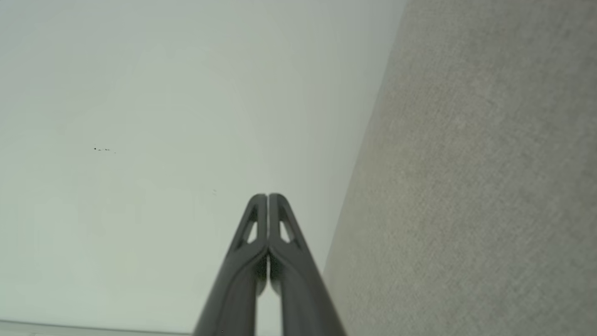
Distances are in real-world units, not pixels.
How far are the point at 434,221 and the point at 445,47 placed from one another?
136 mm

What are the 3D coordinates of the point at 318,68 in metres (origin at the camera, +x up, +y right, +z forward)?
(0.188, 0.037, 0.602)

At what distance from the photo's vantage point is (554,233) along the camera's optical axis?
156 mm

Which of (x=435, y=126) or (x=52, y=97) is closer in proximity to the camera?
(x=435, y=126)

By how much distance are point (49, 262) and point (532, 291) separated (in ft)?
3.472

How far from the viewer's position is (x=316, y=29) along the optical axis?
567mm

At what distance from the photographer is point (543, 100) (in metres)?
0.169

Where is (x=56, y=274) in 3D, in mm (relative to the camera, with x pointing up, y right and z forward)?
(-311, -710, 806)

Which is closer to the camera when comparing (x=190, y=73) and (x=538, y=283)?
(x=538, y=283)

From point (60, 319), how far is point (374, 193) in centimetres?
104.3

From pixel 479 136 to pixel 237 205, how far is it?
605mm

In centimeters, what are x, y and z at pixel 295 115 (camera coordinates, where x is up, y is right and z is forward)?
(10.8, -0.7, 64.5)

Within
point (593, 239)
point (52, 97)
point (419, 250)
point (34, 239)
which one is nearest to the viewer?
point (593, 239)

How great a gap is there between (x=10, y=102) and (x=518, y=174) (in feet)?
2.723

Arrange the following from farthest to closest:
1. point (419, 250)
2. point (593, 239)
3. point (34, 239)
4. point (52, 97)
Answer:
point (34, 239) → point (52, 97) → point (419, 250) → point (593, 239)

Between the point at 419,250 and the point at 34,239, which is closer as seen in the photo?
the point at 419,250

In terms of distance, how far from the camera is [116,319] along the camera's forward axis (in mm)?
862

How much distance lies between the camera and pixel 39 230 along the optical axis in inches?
28.66

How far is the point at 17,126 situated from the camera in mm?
597

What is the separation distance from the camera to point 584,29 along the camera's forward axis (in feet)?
0.501

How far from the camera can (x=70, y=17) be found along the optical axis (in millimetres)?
514

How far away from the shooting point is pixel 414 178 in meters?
0.275

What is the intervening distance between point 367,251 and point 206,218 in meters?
0.504
